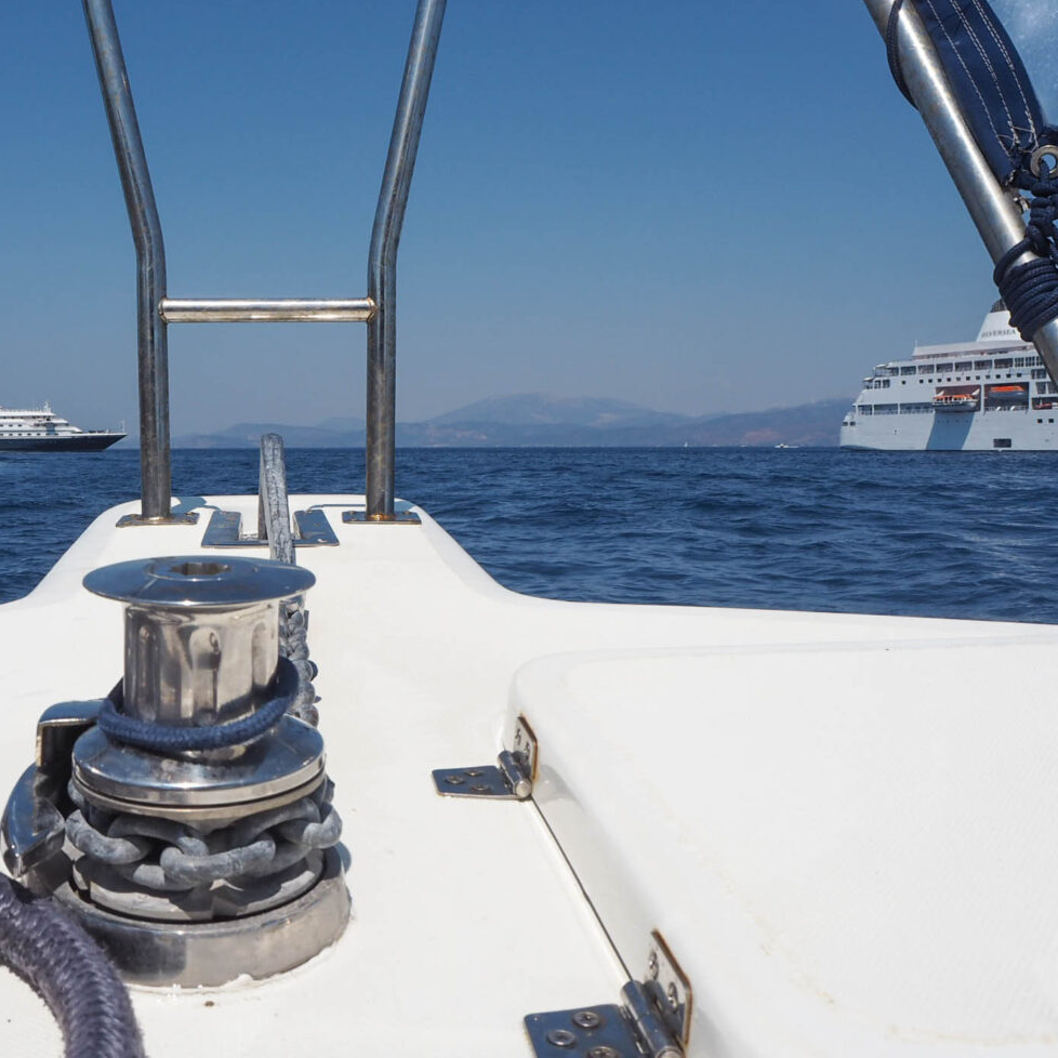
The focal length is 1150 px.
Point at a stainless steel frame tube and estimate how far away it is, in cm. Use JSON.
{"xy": [264, 311], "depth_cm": 174.5}
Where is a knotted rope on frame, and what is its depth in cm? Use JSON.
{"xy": [1048, 261], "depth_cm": 113.7}
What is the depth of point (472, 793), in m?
0.902
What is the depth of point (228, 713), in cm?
66.5
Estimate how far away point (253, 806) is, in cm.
65.6
